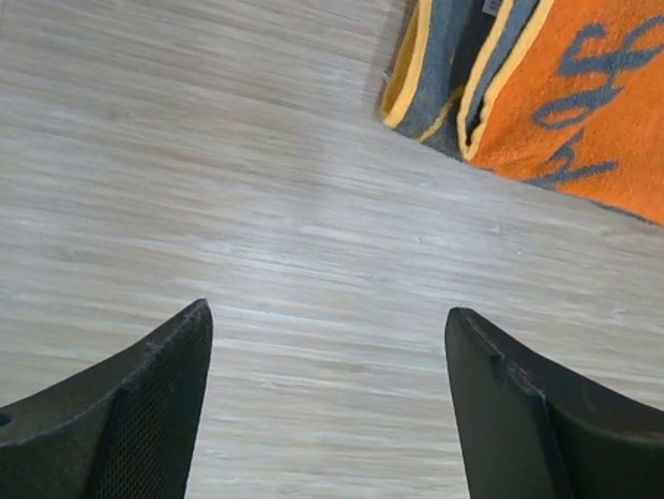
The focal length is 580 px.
Distance from camera to the orange towel near (x=653, y=110): does it exceed 700 millimeters? -> No
What's the spatial distance between the orange towel near (x=653, y=110) and the spot at pixel (x=25, y=94)? -> Approx. 301 millimeters
Depth to the spot at pixel (x=25, y=94), please. -> Approx. 246 millimeters
the spot at pixel (x=449, y=445) or the spot at pixel (x=426, y=192) nearer to camera -> The spot at pixel (x=426, y=192)
